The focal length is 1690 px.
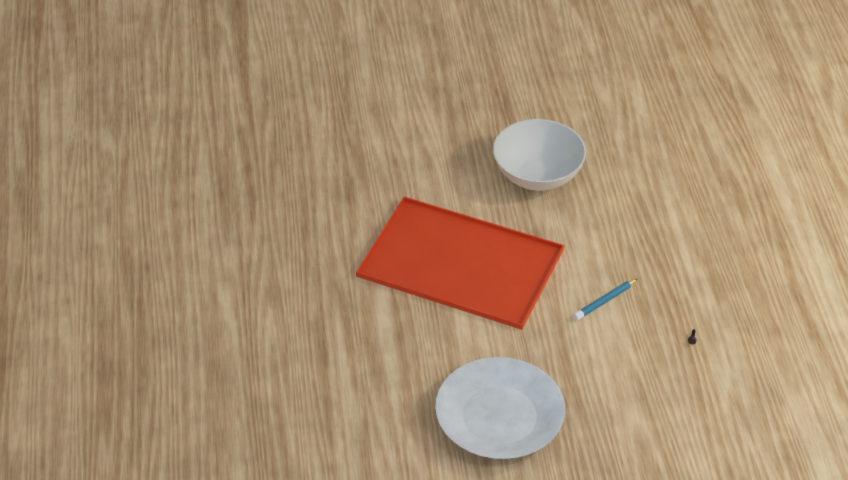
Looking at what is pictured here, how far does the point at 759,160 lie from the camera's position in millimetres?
3073

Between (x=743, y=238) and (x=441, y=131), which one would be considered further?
(x=441, y=131)

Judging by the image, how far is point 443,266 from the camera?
288.0 centimetres

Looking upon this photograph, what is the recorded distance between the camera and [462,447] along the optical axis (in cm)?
258.4

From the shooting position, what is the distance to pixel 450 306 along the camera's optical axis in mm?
2818

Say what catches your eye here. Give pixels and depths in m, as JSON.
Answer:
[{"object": "bowl", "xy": [539, 153], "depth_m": 3.073}, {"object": "plate", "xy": [500, 407], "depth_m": 2.665}]

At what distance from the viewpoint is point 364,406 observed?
2.671 metres

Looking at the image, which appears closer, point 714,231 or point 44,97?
point 714,231

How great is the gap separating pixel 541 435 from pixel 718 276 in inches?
18.68

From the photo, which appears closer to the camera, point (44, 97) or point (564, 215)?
point (564, 215)

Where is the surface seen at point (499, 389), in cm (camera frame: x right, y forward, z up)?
(12.0, 269.1, -23.8)

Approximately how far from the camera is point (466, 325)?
2791mm

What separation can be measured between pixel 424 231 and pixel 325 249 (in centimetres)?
17.6

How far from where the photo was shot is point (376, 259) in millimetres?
2891

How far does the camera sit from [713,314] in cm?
281.0

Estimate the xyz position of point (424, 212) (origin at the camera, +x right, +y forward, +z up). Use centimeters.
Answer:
(0.1, 297.1, 4.8)

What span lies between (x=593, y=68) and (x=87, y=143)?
969 mm

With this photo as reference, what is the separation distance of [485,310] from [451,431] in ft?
0.898
